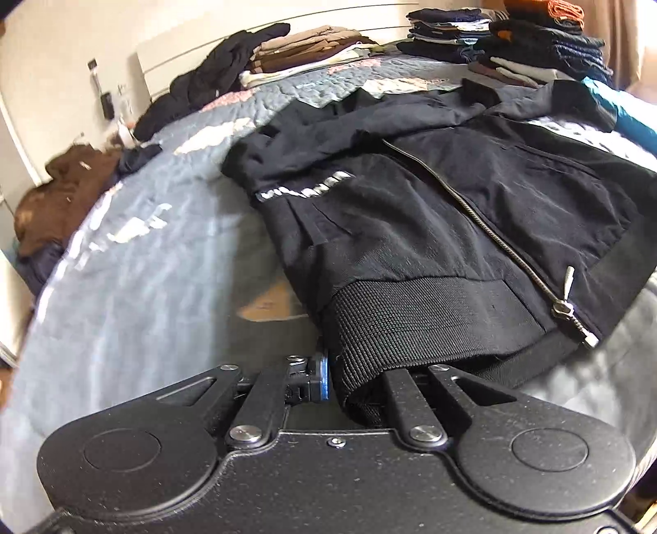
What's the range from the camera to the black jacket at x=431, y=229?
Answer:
Roughly 22.2 cm from the viewpoint.
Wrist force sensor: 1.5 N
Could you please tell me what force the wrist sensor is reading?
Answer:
It reads 1.5 N.
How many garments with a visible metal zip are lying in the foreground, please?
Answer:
Just one.
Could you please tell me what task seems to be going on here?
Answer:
Clothes appear to be getting folded and sorted into piles on a bed.
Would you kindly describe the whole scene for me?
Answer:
A black zip-up garment with a ribbed hem lies on a bed with a grey-blue patterned cover, just beyond a black two-fingered gripper. Stacks of folded clothes and a loose dark garment sit farther back near a pale headboard. A brown garment is heaped on the left beside the bed.
